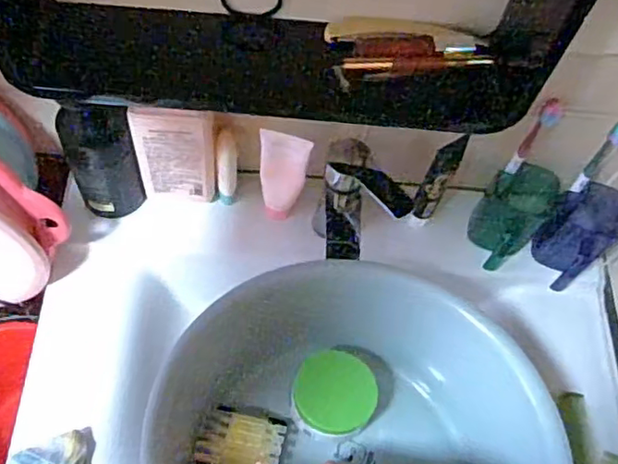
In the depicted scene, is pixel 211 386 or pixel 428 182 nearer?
pixel 211 386

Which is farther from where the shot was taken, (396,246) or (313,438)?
(396,246)

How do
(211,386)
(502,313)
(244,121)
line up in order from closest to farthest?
1. (211,386)
2. (244,121)
3. (502,313)

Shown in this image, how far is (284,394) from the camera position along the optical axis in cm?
71.6

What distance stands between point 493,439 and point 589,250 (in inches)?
11.51

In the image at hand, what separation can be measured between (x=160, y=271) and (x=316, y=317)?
0.727 ft

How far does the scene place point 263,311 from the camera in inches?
26.38

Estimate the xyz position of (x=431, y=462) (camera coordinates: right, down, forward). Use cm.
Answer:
(13.8, 26.0, 67.8)

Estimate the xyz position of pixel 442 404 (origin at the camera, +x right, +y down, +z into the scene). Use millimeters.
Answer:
(150, 194, 683)

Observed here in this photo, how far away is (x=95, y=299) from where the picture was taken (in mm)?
747

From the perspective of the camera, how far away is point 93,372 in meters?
0.714

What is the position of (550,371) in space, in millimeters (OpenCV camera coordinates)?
(300, 175, 773)

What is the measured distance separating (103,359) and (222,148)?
0.297m

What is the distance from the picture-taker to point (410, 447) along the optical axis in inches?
27.06

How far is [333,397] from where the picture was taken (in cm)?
65.4

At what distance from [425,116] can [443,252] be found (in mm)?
289

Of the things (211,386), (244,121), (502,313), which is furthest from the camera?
(502,313)

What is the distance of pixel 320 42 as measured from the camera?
59.3cm

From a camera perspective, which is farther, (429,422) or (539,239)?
(539,239)

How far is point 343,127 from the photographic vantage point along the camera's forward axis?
0.760 m

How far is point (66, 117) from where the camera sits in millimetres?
676

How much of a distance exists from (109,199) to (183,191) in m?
0.093

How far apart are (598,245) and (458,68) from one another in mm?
355
